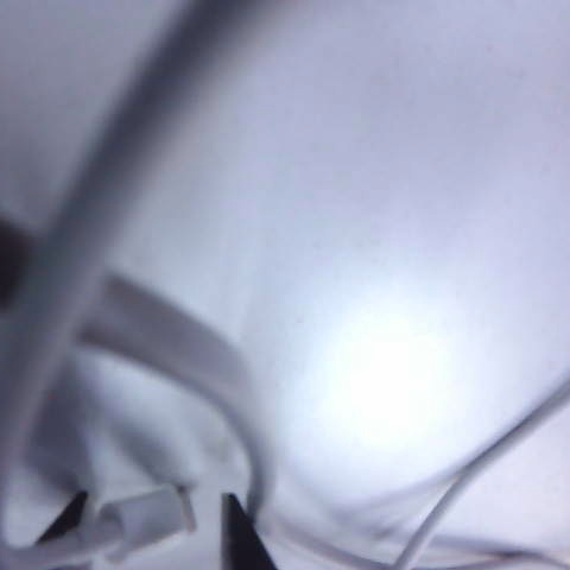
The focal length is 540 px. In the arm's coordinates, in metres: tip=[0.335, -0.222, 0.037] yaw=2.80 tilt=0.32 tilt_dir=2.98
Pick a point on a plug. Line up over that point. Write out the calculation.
Plug: pixel (146, 518)
Where the gripper would land: (145, 460)
Offset right in the image ≈ -0.002 m
Offset up in the image ≈ -0.010 m
Image right, in the arm's axes = (cos(yaw), sin(yaw)) = (cos(2.80), sin(2.80)) = (-0.942, 0.335)
Image up, in the arm's axes = (-sin(yaw), cos(yaw)) = (-0.335, -0.942)
Move = offset right · image right + offset up · image up = -0.002 · (-0.942, 0.335) + (-0.010) · (-0.335, -0.942) = (0.005, 0.009) m
Goal = tip + move = (0.335, -0.222) + (0.005, 0.009) = (0.340, -0.213) m
Distance to move = √(0.005² + 0.009²) = 0.010 m
Lined up before the move (within 0.02 m)? 0.010 < 0.02, so yes
